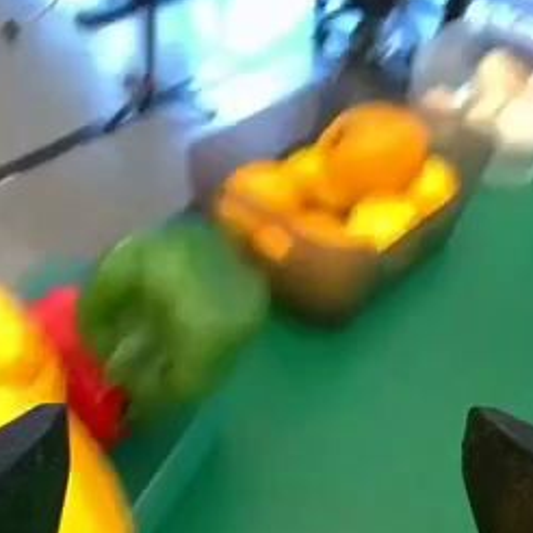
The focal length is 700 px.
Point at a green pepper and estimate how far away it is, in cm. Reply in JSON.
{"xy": [174, 295], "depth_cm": 27.9}
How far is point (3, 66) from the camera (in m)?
2.468
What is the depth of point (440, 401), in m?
0.416
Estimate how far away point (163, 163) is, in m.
2.103
